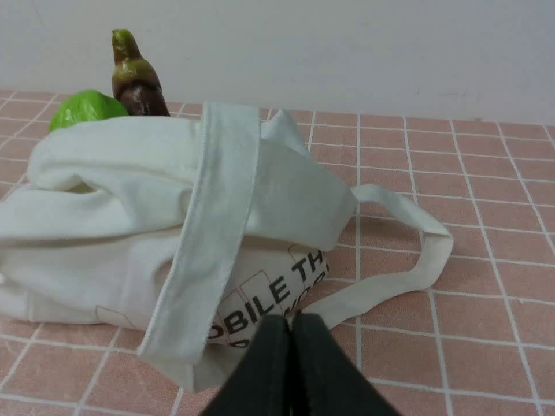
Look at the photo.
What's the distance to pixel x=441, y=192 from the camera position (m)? 0.447 metres
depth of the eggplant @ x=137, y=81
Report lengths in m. 0.326 metres
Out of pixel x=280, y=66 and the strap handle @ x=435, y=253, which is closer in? The strap handle @ x=435, y=253
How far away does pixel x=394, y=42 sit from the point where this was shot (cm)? 51.6 centimetres
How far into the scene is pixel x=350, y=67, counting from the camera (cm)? 53.8 centimetres
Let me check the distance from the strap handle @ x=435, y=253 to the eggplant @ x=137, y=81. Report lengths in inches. 9.0 inches
